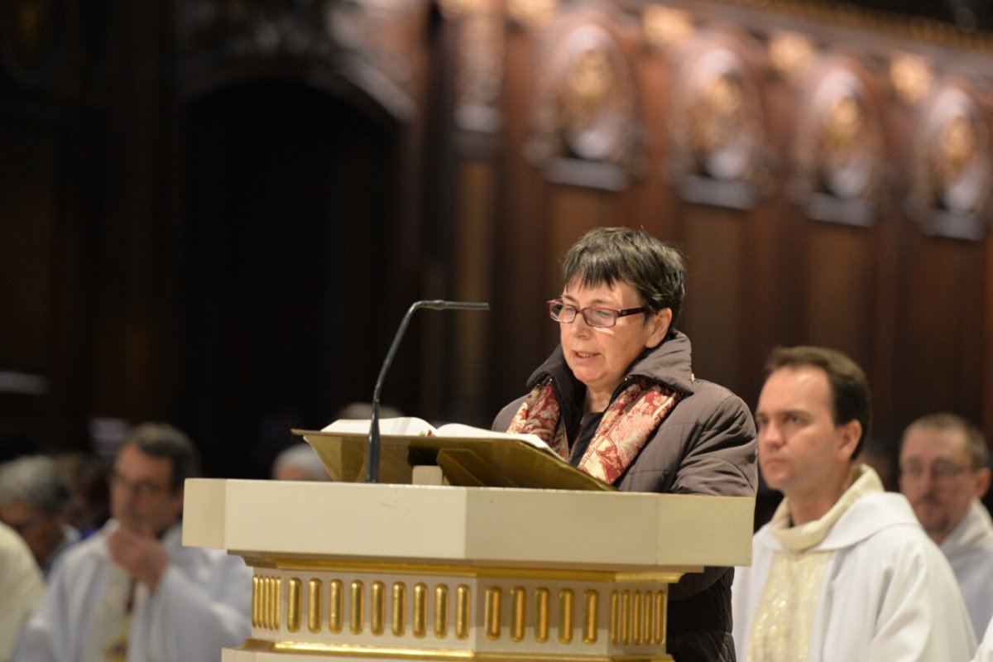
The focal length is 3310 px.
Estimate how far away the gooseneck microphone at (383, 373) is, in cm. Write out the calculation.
Edges: (482, 302), (365, 482)
Physical size across the line of sight ≈ 32.3 cm
Size in pixels = √((482 − 365)² + (482 − 302)²) = 215 px
Distance = focal length × physical size / size in pixels = 3310 × 32.3 / 215 = 497.3 cm
